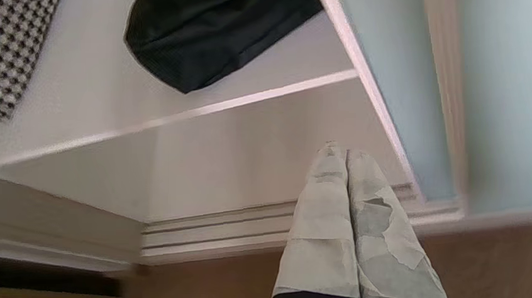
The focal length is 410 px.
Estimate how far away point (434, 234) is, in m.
0.925
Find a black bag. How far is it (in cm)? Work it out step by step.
Position in the image: (216, 12)
Edges: (127, 23), (303, 23)
Size in pixels = 303 − 127 = 176 px
Actual size ≈ 21.4 cm
Distance from the camera = focal length × actual size / size in pixels = 410 × 21.4 / 176 = 49.9 cm
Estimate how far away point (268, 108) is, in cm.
107.5
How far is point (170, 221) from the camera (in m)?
1.085
